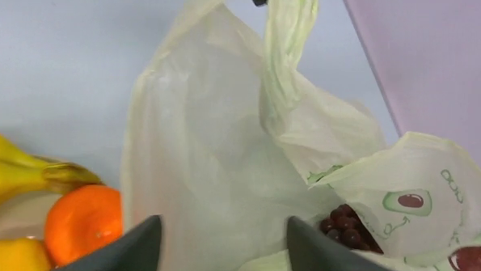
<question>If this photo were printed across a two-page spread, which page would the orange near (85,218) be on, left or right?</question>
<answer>Left.</answer>
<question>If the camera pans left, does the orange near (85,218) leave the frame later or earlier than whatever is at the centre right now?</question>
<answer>Later.</answer>
